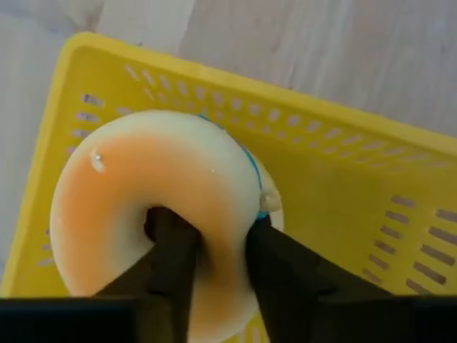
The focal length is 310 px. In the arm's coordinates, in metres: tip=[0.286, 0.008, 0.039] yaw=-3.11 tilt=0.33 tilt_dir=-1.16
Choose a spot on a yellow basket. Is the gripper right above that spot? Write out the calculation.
Yellow basket: at (377, 191)
Going straight down, the gripper lands at: (217, 228)
Offset right in the picture ≈ 0.072 m
Offset up in the picture ≈ 0.010 m
Picture right, in the arm's axes = (cos(yaw), sin(yaw)) = (cos(-3.11), sin(-3.11)) = (-1.000, -0.032)
Picture up, in the arm's axes = (-sin(yaw), cos(yaw)) = (0.032, -1.000)
Move = offset right × picture right + offset up × picture up = 0.072 × (-1.000, -0.032) + 0.010 × (0.032, -1.000) = (-0.072, -0.012) m
Target = tip + move = (0.286, 0.008) + (-0.072, -0.012) = (0.214, -0.004) m
Length of the move = √((-0.072)² + (-0.012)²) = 0.073 m
Lined up (within 0.02 m)? 0.073 ≥ 0.02, so no
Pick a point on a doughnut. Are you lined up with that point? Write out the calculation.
Doughnut: at (153, 191)
Going straight down, the gripper lands at: (217, 228)
Offset right in the picture ≈ -0.019 m
Offset up in the picture ≈ 0.015 m
Picture right, in the arm's axes = (cos(yaw), sin(yaw)) = (cos(-3.11), sin(-3.11)) = (-1.000, -0.032)
Picture up, in the arm's axes = (-sin(yaw), cos(yaw)) = (0.032, -1.000)
Move = offset right × picture right + offset up × picture up = -0.019 × (-1.000, -0.032) + 0.015 × (0.032, -1.000) = (0.019, -0.014) m
Target = tip + move = (0.286, 0.008) + (0.019, -0.014) = (0.305, -0.006) m
Length of the move = √(0.019² + (-0.014)²) = 0.024 m
Lined up (within 0.02 m)? 0.024 ≥ 0.02, so no
